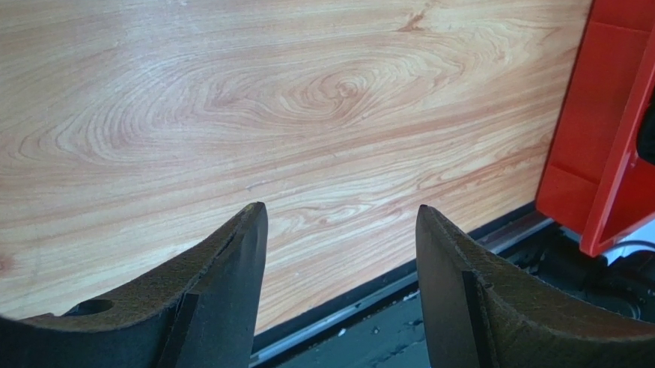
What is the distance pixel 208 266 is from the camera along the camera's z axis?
0.095 m

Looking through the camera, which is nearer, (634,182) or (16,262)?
(16,262)

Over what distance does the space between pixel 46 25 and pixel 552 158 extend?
46.4 centimetres

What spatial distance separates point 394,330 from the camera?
1.465 ft

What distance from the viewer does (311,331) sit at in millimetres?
382

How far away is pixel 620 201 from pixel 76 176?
58.0 centimetres

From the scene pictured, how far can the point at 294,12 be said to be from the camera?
25.4cm

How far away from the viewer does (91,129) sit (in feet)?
0.719

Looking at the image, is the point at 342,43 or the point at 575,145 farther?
the point at 575,145

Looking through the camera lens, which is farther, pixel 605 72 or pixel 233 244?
pixel 605 72

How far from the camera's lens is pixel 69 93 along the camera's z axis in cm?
20.7

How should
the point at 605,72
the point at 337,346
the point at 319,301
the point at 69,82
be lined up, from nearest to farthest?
the point at 69,82, the point at 319,301, the point at 337,346, the point at 605,72

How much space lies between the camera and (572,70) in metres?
0.461

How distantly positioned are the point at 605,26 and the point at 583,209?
178 mm

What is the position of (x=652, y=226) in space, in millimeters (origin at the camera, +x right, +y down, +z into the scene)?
(505, 66, 738)

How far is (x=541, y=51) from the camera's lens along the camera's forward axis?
0.413 m

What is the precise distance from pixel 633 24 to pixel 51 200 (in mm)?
457

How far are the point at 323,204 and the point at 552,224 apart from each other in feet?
1.148

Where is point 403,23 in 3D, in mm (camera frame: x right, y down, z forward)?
(48, -103, 304)

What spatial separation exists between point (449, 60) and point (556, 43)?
146 millimetres

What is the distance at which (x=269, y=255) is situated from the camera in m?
0.318

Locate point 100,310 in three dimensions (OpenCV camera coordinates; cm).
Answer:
(-3.3, 1.8, 7.2)

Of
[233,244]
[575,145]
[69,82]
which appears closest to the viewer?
[233,244]
